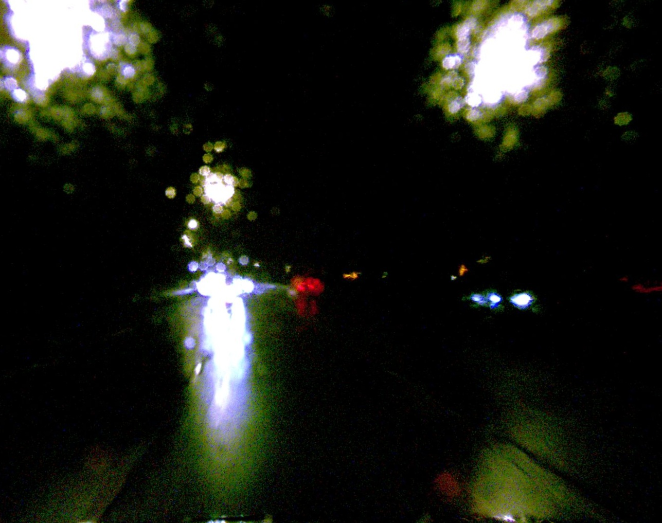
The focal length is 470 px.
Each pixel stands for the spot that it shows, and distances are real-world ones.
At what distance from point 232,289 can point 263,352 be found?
29.0 meters

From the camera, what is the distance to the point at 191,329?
15.5 meters

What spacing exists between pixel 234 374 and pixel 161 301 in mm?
24115

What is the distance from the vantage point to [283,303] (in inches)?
1199

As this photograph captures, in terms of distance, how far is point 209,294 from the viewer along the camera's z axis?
42.1m

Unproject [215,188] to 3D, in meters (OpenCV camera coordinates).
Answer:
(-9.53, -5.64, 35.58)

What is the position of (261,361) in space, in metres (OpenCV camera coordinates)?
(-1.56, 2.03, 9.39)

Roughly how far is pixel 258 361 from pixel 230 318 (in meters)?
10.6

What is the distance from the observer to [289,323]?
56.1ft

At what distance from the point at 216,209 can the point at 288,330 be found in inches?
675

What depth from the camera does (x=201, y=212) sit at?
30.5 meters

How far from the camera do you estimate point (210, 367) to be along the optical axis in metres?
8.71

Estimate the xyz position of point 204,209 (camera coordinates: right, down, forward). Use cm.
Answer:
(-864, -340, 2956)

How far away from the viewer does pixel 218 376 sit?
313 inches

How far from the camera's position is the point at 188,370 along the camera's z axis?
8509 mm

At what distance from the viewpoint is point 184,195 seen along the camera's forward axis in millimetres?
35166
